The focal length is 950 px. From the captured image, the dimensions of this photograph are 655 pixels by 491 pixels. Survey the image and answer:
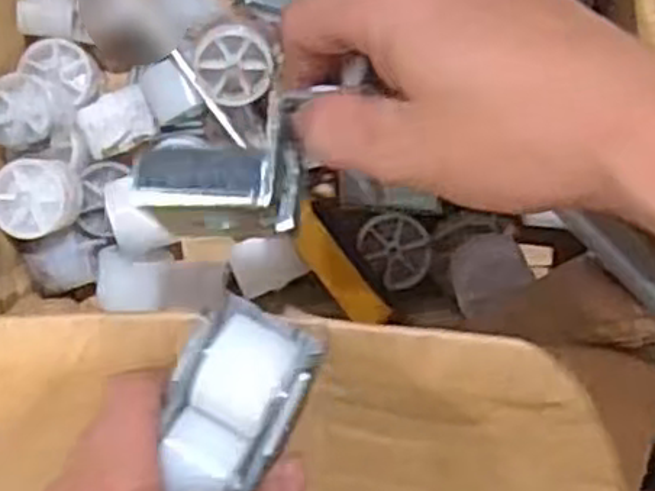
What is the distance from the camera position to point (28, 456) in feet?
1.250

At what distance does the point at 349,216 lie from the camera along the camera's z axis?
0.433 m

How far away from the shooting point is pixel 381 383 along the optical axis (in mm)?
370

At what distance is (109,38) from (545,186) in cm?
27.7

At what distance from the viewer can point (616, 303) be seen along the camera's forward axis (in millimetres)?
364

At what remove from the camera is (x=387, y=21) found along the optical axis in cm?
26.6

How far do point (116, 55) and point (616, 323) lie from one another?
0.262 metres

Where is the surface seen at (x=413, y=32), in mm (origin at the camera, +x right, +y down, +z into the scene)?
(24, -59, 259)

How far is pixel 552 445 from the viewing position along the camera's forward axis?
0.375m

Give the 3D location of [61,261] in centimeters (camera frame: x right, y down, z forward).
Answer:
(-12.3, 0.7, 43.8)

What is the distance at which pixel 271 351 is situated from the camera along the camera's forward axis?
0.316 meters

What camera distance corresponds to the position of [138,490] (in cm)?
29.6

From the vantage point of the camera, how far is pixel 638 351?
35.8 centimetres

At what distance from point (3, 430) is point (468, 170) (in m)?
0.220

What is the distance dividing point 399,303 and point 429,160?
0.600 ft

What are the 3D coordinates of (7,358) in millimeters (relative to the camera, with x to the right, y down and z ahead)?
(-120, 42, 360)

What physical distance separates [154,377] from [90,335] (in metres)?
0.048
